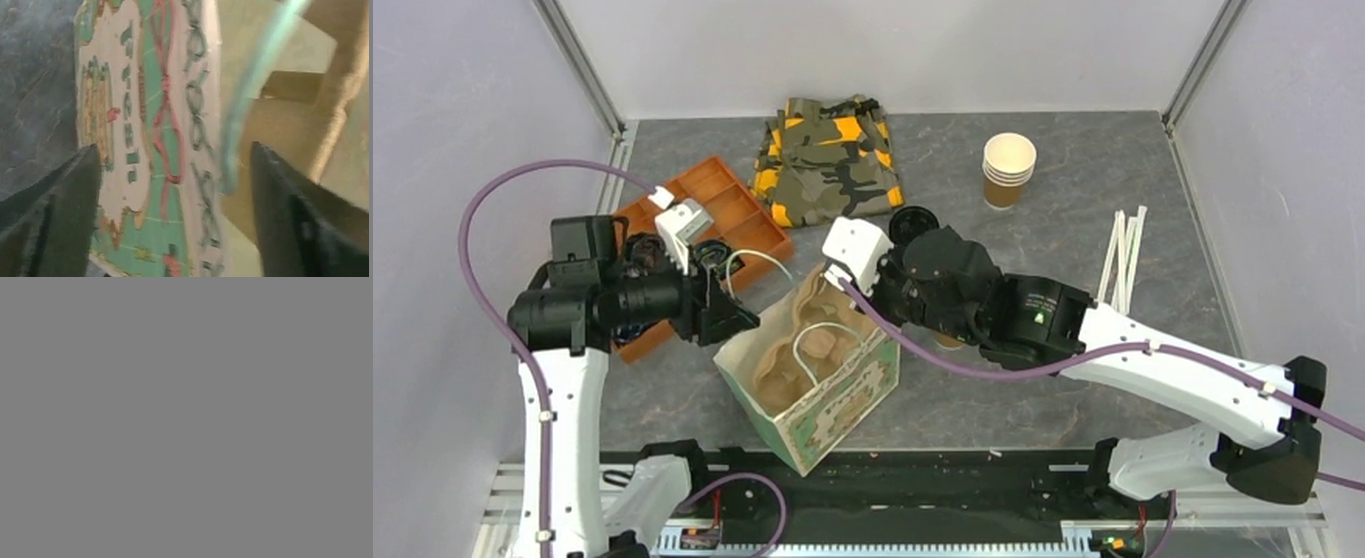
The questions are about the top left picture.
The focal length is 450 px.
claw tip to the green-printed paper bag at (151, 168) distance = 5.4 cm.
